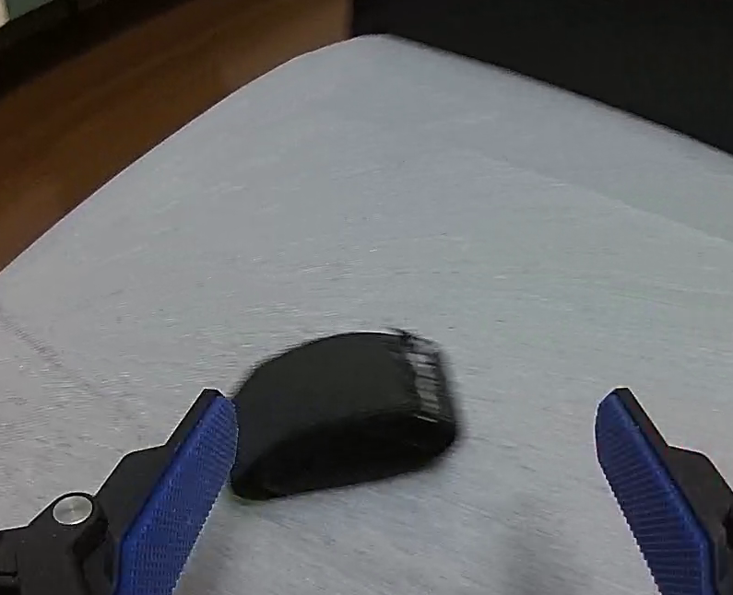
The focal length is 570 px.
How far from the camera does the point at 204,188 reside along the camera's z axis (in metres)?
0.245

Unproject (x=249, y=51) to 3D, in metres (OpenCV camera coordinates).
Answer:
(-0.259, -0.518, 1.112)

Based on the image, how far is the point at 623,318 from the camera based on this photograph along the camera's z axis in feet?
0.647

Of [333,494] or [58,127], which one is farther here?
[58,127]

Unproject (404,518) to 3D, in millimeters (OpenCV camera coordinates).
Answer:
(10, 62, 150)

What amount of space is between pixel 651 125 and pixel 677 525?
0.286 m

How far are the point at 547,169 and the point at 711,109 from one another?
117 millimetres

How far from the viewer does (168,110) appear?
3.099ft

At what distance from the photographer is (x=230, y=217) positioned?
0.232 metres

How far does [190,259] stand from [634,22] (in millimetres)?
260

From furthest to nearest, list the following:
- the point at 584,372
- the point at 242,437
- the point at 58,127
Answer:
the point at 58,127 → the point at 584,372 → the point at 242,437

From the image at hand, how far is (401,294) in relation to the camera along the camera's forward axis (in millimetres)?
206

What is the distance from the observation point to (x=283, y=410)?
0.451 feet

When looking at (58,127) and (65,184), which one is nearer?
(65,184)

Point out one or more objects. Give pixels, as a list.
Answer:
- black band (345,425)

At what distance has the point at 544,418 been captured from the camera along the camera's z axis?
0.171 metres

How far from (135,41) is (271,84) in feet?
3.473

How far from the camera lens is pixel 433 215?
234 millimetres
